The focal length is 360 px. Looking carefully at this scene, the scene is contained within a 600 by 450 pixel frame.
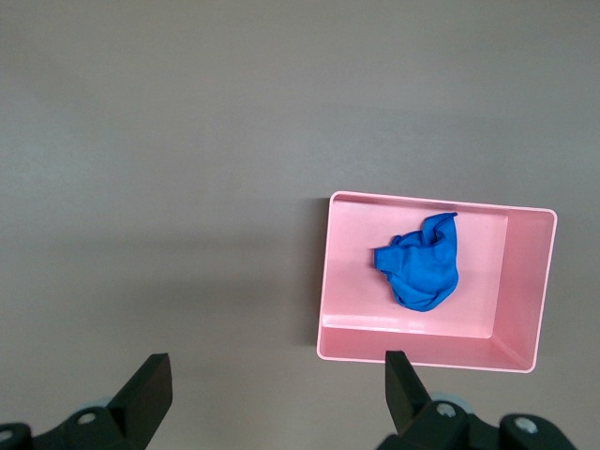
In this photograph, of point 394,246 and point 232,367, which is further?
point 232,367

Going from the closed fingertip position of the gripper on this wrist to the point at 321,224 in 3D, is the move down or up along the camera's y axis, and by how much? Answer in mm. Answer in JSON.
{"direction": "up", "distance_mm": 63}

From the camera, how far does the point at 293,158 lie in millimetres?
593

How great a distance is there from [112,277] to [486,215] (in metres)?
0.64

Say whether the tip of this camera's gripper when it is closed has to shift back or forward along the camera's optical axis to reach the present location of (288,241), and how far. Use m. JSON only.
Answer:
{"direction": "forward", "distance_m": 0.442}

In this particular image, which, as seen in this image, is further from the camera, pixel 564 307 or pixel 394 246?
pixel 564 307

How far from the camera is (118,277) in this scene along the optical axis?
0.61m

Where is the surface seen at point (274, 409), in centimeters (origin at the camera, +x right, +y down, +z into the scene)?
(-4.9, 32.1, 63.4)

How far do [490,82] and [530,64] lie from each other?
70 millimetres

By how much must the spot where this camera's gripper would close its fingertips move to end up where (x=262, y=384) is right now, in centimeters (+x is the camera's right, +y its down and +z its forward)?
(-5.9, 21.6, 46.5)

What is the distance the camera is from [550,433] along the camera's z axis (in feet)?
0.30

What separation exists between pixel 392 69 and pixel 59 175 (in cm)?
57.0

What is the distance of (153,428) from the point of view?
13.2 cm

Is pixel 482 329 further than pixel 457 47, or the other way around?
pixel 482 329

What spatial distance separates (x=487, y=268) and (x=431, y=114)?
276 mm

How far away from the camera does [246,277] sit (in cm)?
61.0

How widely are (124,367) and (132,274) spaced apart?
0.17 meters

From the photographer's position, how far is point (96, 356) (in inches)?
24.42

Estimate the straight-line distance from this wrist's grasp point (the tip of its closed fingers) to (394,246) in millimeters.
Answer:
449

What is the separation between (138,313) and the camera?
2.015 feet

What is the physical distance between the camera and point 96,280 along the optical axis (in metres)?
0.61

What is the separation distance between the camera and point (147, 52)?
574mm

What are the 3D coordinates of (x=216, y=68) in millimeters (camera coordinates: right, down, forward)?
(-138, -252, 578)

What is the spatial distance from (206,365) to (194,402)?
2.87 inches

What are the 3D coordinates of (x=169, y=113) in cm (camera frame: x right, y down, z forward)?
(-21.5, -18.2, 58.4)
